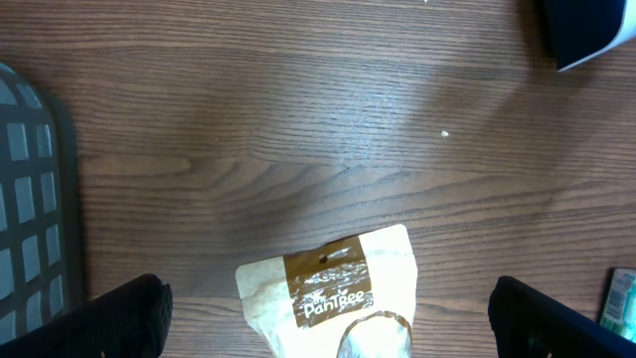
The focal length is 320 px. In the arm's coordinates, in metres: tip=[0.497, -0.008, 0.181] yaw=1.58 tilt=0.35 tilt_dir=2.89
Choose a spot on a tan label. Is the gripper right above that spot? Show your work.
Tan label: pixel (325, 269)
Spot straight below the gripper: (297, 193)
Gap right in the image ≈ 0.023 m
Gap up in the image ≈ -0.063 m
Image right, in the arm's axes = (cos(yaw), sin(yaw)) = (cos(1.58), sin(1.58)) = (-0.009, 1.000)
Image up, in the arm's axes = (-sin(yaw), cos(yaw)) = (-1.000, -0.009)
Move = gap right · image right + gap up · image up = 0.023 · (-0.009, 1.000) + (-0.063) · (-1.000, -0.009) = (0.063, 0.024) m
Goal = tip + move = (0.497, -0.008) + (0.063, 0.024) = (0.560, 0.016) m
Distance to move = √(0.063² + 0.024²) = 0.067 m
Lined up (within 0.02 m)? 0.067 ≥ 0.02, so no
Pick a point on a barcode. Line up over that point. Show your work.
Barcode: pixel (614, 307)
Spot straight below the gripper: (297, 193)
Gap right in the image ≈ 0.300 m
Gap up in the image ≈ -0.107 m
Image right, in the arm's axes = (cos(yaw), sin(yaw)) = (cos(1.58), sin(1.58)) = (-0.009, 1.000)
Image up, in the arm's axes = (-sin(yaw), cos(yaw)) = (-1.000, -0.009)
Move = gap right · image right + gap up · image up = 0.300 · (-0.009, 1.000) + (-0.107) · (-1.000, -0.009) = (0.104, 0.301) m
Goal = tip + move = (0.497, -0.008) + (0.104, 0.301) = (0.601, 0.293) m
Distance to move = √(0.104² + 0.301²) = 0.318 m
Lined up before the move (within 0.02 m)? 0.318 ≥ 0.02, so no
